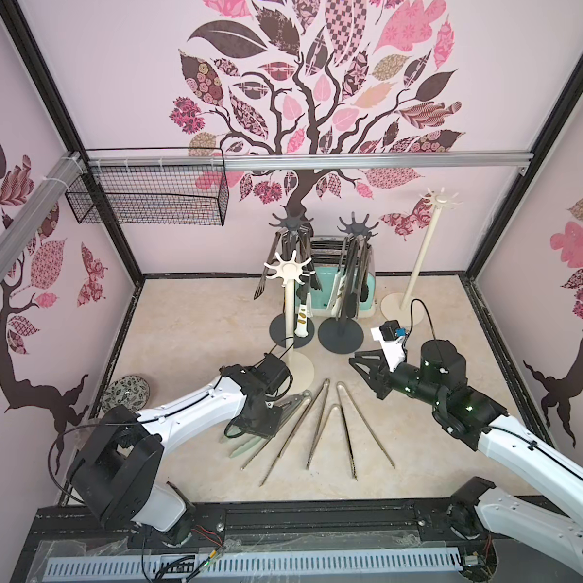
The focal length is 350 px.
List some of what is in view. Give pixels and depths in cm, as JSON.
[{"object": "grey utensil rack", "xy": [344, 334], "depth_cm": 107.1}, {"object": "steel tongs", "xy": [339, 386], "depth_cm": 96.6}, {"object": "steel tongs white tips", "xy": [336, 300], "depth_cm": 86.1}, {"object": "white handled tongs", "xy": [306, 310], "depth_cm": 73.6}, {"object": "short steel tongs", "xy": [335, 406], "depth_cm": 92.5}, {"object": "slim steel tongs", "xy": [319, 417], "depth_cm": 89.5}]
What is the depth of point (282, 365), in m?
0.71
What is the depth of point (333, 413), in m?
0.92
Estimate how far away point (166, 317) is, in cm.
112.4
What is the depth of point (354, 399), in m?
0.94
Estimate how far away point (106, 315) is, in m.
1.06
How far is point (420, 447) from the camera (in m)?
0.87
